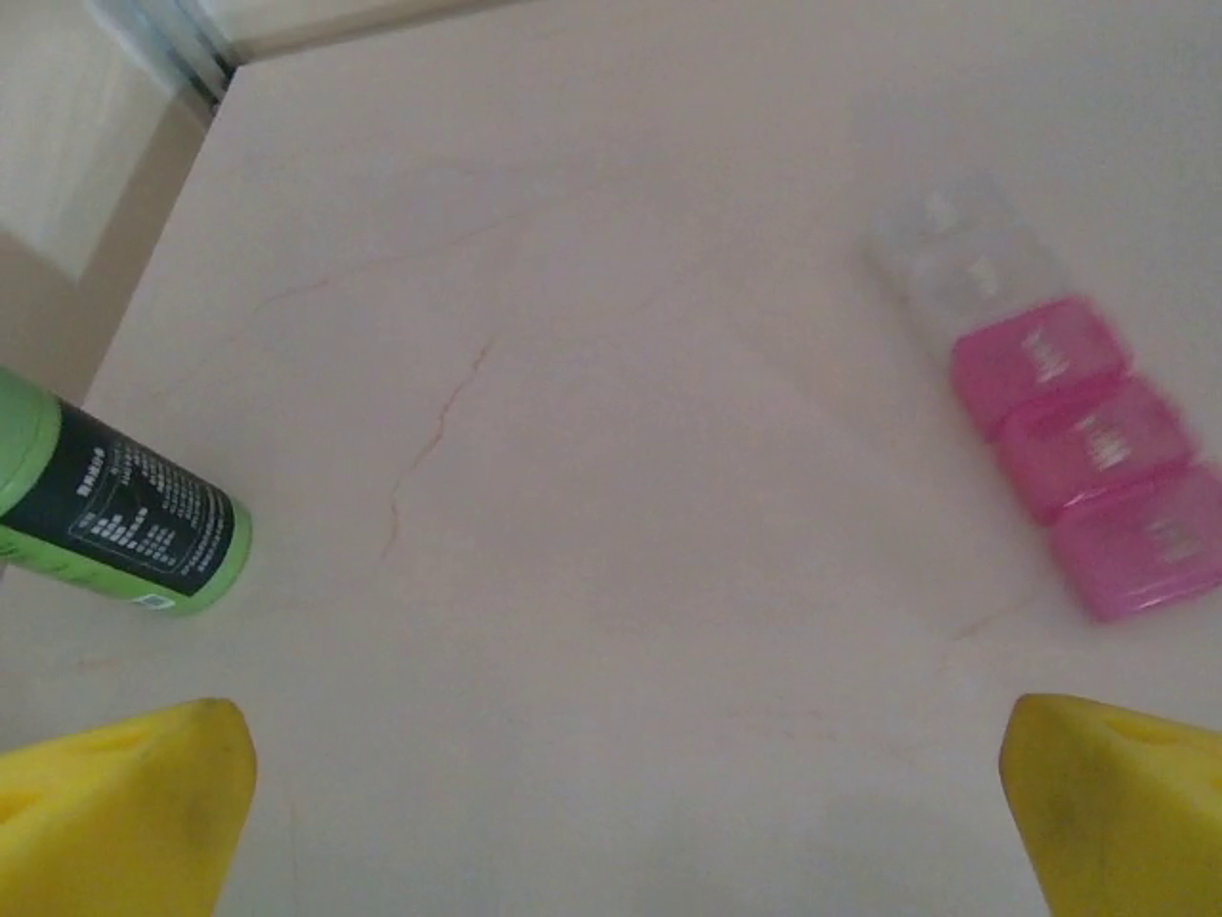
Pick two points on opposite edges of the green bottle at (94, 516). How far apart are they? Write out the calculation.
Real size: about 4.8 cm
Edge pixels: (59, 580), (136, 442)
Size in pixels = sqrt((136 - 59)^2 + (580 - 442)^2) = 158 px
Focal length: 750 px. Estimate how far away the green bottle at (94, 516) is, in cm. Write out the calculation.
Depth = focal length * real size / size in pixels = 750 * 4.8 / 158 = 22.8 cm
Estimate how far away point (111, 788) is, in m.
0.071
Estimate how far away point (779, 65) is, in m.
0.315
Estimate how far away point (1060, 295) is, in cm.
21.7
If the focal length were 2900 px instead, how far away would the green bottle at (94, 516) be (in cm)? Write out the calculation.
Depth = focal length * real size / size in pixels = 2900 * 4.8 / 158 = 88.1 cm
